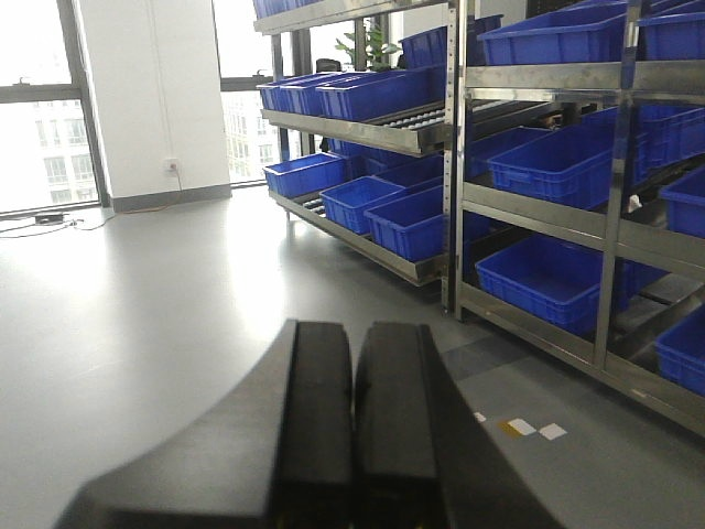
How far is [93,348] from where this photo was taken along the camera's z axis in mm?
2063

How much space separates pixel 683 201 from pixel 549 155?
68.2 centimetres

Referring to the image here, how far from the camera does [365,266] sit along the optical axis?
273.0cm

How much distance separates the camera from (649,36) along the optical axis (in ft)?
4.14

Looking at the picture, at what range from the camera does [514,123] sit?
223.5 centimetres

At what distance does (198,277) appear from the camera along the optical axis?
2.71m

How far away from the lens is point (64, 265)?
116.68 inches

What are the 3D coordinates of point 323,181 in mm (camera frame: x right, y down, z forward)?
(-120, -372, 3397)

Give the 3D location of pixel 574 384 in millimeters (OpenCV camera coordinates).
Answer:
(713, 440, 1695)

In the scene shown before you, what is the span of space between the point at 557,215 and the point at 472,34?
676 mm

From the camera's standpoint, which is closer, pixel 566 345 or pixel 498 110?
pixel 566 345

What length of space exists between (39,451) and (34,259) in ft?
6.08

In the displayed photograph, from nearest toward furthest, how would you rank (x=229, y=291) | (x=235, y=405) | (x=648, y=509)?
(x=235, y=405) → (x=648, y=509) → (x=229, y=291)

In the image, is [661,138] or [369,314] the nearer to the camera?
[661,138]

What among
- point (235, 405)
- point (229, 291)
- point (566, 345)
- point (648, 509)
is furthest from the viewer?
point (229, 291)

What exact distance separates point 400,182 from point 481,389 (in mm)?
1498

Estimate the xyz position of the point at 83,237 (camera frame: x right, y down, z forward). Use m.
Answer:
(-1.623, -0.022, 3.431)

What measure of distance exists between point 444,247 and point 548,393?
2.230 feet

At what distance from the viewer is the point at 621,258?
1461mm

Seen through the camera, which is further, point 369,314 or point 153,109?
point 153,109

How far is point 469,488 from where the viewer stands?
0.07 metres

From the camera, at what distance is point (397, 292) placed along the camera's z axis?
94.86 inches
